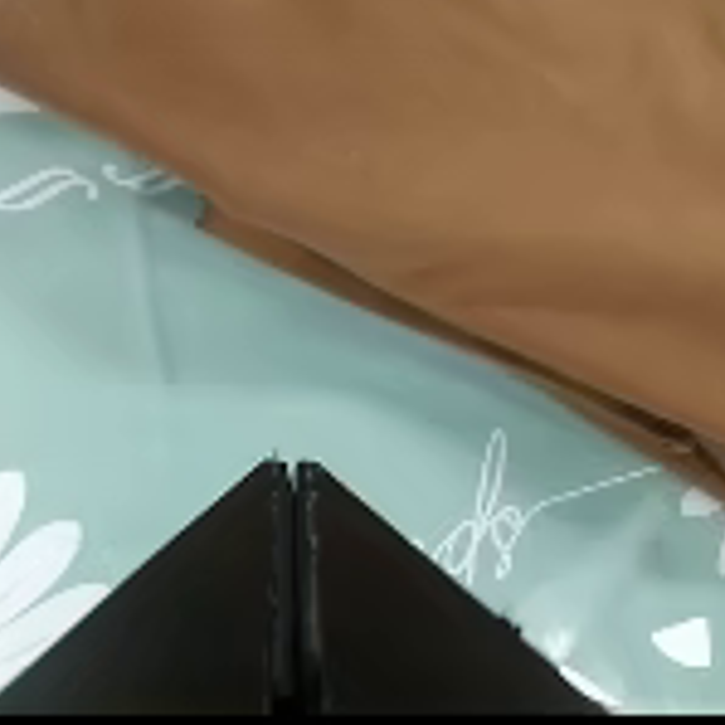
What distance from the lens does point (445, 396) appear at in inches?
13.55

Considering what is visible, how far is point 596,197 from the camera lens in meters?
0.357

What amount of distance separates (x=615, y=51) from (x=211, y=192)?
0.472 feet

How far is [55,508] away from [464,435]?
0.123 m

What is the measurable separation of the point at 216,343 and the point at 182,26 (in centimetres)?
8.2

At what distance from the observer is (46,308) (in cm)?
28.3

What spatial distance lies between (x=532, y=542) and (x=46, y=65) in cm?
20.0

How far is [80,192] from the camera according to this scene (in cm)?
28.5

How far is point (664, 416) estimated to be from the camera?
1.218 ft

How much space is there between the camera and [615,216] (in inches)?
14.07

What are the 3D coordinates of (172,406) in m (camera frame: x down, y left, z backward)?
(0.011, 0.049, -0.301)

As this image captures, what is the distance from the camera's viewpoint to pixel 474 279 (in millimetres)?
336

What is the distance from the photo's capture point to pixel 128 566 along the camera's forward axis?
0.975 ft

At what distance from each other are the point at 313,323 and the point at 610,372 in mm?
99

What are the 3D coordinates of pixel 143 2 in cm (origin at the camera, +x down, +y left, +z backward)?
(-9.0, 5.5, -28.8)

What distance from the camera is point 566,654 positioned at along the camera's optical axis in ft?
1.224

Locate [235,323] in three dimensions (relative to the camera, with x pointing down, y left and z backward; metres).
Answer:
(-0.010, 0.033, -0.309)

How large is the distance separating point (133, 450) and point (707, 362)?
0.189 meters
